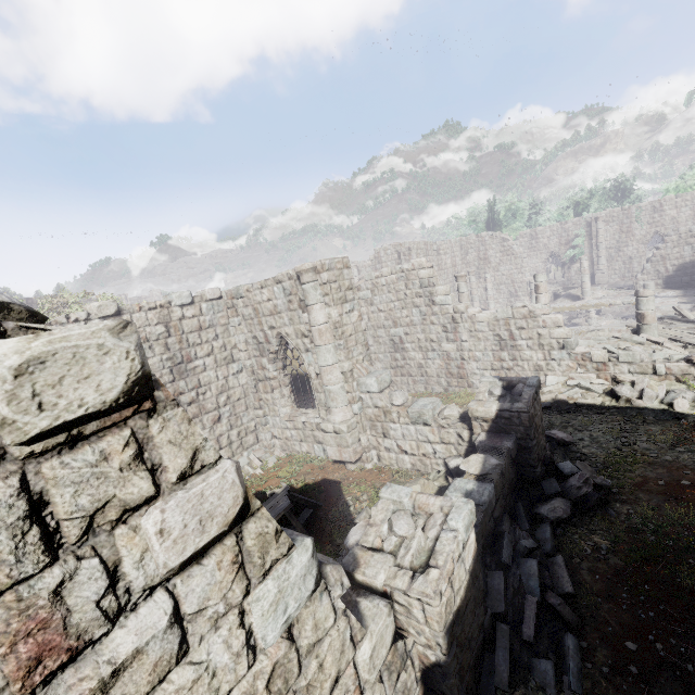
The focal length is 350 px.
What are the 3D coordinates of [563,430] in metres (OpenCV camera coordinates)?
(6.47, 2.49, 10.43)

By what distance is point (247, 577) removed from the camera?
2.35 meters

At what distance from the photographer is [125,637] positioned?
177 cm

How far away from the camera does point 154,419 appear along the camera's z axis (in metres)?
1.93

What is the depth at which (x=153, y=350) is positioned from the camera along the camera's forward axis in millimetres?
10859

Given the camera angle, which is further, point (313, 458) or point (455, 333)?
point (455, 333)

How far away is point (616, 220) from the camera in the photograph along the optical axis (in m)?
33.1

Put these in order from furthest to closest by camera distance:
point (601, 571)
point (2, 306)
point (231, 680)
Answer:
point (601, 571) → point (231, 680) → point (2, 306)

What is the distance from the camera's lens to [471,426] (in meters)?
8.83

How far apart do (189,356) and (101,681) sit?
1097 cm

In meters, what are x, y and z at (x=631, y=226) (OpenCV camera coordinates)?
(26.58, -11.34, 32.53)

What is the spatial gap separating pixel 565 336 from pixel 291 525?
36.2 ft

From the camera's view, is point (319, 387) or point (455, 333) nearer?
point (319, 387)

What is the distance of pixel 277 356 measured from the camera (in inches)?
500

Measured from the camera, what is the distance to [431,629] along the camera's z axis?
12.6ft

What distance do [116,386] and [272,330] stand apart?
34.6ft

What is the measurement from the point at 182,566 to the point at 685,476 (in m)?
9.96

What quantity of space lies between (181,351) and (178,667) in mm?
10746

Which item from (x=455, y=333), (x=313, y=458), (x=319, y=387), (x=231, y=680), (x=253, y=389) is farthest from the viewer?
(x=455, y=333)

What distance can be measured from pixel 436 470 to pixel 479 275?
27.4 m

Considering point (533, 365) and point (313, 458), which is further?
point (533, 365)

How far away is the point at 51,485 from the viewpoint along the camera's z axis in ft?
5.15

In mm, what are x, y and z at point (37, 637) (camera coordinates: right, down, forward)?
(-1345, 1260, 1508)
